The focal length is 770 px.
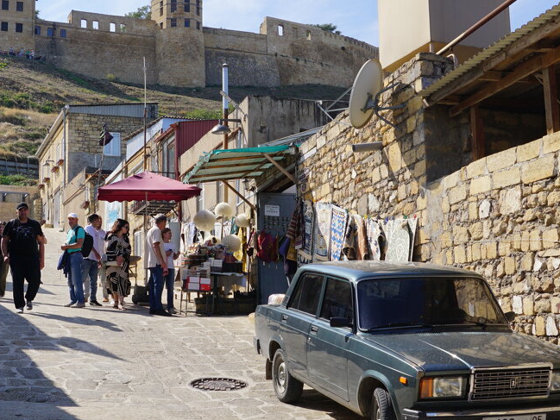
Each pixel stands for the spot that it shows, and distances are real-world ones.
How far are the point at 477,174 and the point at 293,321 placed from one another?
281 centimetres

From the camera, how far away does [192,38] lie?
78738mm

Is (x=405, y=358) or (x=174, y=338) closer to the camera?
(x=405, y=358)

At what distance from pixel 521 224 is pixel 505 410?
2.88m

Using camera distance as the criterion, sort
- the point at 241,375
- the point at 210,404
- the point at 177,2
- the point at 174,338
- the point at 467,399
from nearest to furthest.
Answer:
the point at 467,399 → the point at 210,404 → the point at 241,375 → the point at 174,338 → the point at 177,2

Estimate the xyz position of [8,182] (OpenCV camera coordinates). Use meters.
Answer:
(-17.40, -1.79, 47.76)

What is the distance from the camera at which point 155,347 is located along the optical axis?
1027cm

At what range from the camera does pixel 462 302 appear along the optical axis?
22.1ft

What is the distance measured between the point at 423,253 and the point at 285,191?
6109 millimetres

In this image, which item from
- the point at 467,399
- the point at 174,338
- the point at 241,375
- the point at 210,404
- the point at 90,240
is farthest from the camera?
the point at 90,240

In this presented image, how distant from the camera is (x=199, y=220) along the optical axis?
17.2 m

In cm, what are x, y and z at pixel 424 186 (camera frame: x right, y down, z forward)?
(178, -28, 979)

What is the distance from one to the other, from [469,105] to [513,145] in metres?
1.25

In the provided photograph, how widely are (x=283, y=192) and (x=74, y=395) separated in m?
8.56

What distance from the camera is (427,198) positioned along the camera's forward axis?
9741 millimetres

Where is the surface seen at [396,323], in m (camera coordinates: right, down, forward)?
(0.95, 0.94, 6.36)

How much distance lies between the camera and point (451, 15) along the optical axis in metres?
10.9

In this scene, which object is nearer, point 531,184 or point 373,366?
point 373,366

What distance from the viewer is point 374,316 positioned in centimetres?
640

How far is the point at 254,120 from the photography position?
17.5 metres

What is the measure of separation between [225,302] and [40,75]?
6500 cm

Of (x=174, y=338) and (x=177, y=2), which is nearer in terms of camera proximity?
(x=174, y=338)

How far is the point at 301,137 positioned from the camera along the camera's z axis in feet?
54.4
